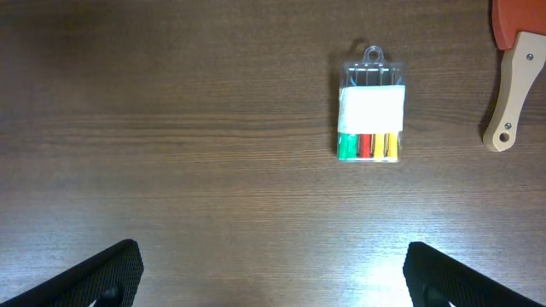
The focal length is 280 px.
After going 20 inches forward, am I still short of the wooden handle @ (524,59)? Answer yes or no.
No

Exercise: find the lateral displacement from the fingertips to the wooden handle @ (524,59). In inches, please. Round it. Reply in plain English.
11 inches right, approximately.

